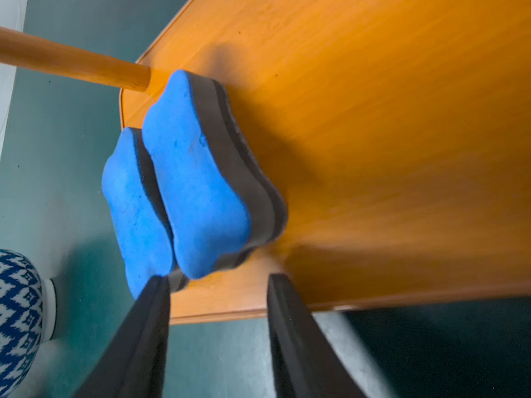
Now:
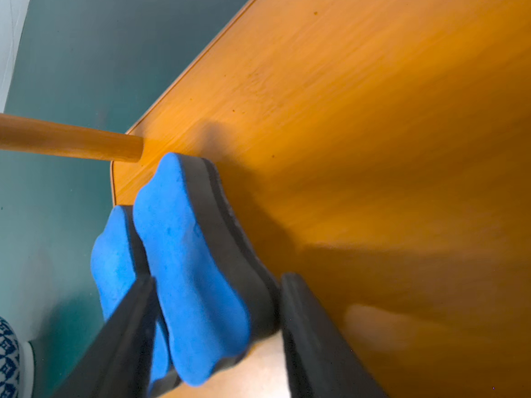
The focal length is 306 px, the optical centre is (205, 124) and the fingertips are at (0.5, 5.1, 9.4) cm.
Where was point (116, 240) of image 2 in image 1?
[125, 159]
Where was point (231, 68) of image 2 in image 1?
out of view
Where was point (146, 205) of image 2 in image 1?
[154, 122]
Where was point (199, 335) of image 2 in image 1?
[201, 235]
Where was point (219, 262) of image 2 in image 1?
[223, 169]
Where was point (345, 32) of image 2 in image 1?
out of view
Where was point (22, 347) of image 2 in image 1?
[43, 282]
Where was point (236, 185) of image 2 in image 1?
[241, 104]
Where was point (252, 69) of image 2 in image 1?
out of view
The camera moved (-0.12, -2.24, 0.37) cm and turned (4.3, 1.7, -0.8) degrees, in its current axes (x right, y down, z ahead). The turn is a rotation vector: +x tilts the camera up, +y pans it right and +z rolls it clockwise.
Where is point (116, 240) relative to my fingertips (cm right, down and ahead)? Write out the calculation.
Same point in image 1: (125, 159)
Lens distortion: small, but non-square pixels can throw off triangulation
Depth by eye: about 14.0 cm
Right of the camera: about -4.1 cm
Down from the camera: about 5.0 cm
From the fingertips = (right, down, depth) - fingertips = (-4.1, 5.0, 14.0) - (0.5, 5.1, 9.4) = (-4.6, -0.1, 4.6) cm
Between the fingers? no
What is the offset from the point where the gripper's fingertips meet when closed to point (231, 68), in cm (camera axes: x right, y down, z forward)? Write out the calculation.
Same point in image 1: out of view, so can't triangulate
Depth by eye: about 14.8 cm
Right of the camera: about 1.2 cm
Down from the camera: about -2.5 cm
From the fingertips = (right, down, depth) - fingertips = (1.2, -2.5, 14.8) - (0.5, 5.1, 9.4) = (0.7, -7.6, 5.4) cm
Between the fingers? no
